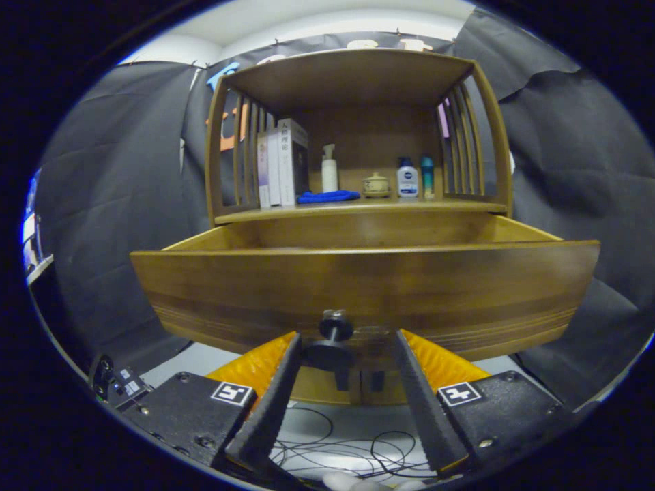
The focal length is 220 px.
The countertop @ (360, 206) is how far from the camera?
~333 mm

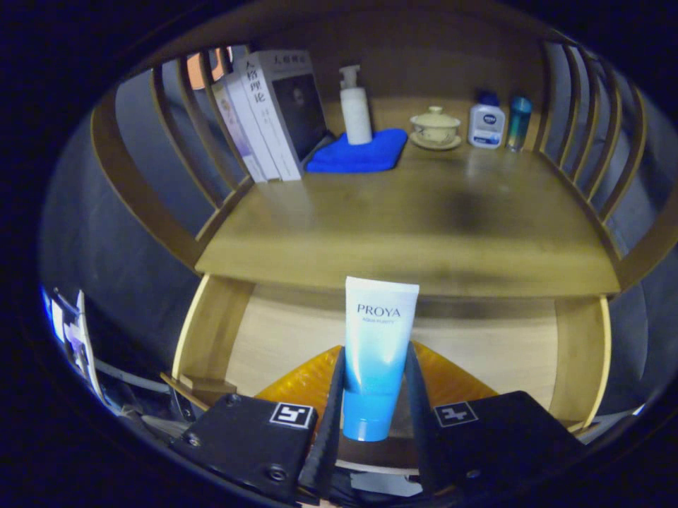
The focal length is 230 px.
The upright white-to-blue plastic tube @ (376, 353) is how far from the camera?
~118 mm

